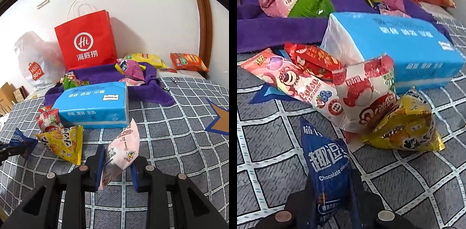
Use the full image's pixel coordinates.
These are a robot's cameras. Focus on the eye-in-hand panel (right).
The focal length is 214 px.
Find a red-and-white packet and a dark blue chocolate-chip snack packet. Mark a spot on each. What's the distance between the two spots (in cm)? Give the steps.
Red-and-white packet: pixel (367, 91), depth ≈ 16.1 cm
Dark blue chocolate-chip snack packet: pixel (327, 166), depth ≈ 10.3 cm
Offset across the image ≈ 5.4 cm
Depth offset = 16.1 - 10.3 = 5.8 cm
Straight-line distance = √(offset across the image² + depth offset²) = √(5.4² + 5.8²) = 7.9 cm
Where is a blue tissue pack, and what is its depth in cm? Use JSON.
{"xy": [392, 46], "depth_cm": 18.8}
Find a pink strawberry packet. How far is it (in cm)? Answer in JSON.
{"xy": [294, 81], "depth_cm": 18.9}
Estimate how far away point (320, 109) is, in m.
0.189
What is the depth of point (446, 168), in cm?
18.2
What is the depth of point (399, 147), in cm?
17.4
